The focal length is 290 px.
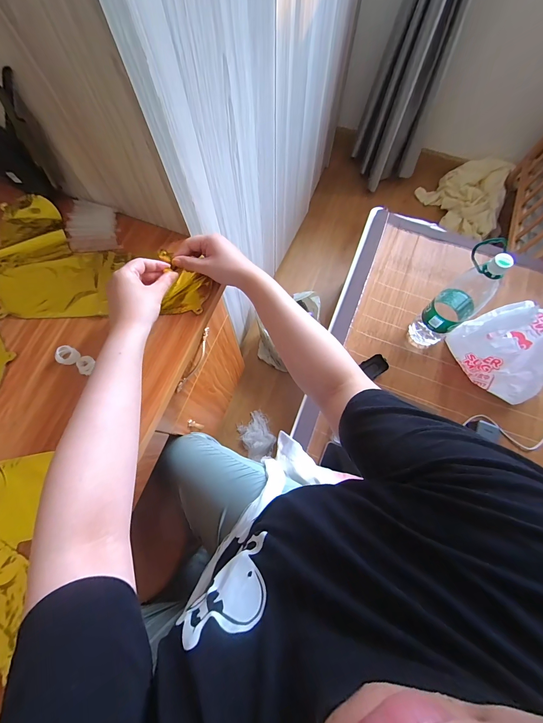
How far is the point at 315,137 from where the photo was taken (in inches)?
40.85

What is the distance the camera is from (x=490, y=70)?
1120 millimetres

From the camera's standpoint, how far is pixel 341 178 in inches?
58.33

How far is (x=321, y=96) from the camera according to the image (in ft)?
3.00

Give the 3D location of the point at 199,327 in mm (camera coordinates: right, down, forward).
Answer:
(-119, -55, 470)

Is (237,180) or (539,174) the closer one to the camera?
(237,180)

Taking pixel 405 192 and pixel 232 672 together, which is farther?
pixel 405 192

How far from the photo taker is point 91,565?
0.857 ft

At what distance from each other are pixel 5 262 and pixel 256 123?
55.3 cm

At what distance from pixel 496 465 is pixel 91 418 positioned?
37.9cm

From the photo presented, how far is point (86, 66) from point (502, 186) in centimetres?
161.5

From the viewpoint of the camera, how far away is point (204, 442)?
65.3 centimetres

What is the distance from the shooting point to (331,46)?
0.82 meters

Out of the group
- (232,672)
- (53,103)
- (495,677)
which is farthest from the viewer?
(53,103)

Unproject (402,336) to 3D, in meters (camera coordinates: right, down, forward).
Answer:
(0.377, -0.073, 0.823)

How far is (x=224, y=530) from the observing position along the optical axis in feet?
1.82

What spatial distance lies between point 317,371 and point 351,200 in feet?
4.67

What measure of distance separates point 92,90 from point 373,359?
0.72 m

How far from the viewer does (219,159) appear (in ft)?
1.70

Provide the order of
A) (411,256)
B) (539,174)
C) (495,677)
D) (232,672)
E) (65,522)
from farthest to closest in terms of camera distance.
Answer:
(539,174)
(411,256)
(65,522)
(232,672)
(495,677)

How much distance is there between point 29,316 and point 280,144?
73.4 cm

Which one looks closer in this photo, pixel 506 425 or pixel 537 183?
pixel 506 425

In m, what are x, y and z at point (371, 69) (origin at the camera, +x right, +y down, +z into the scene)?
(0.404, -1.177, 1.147)
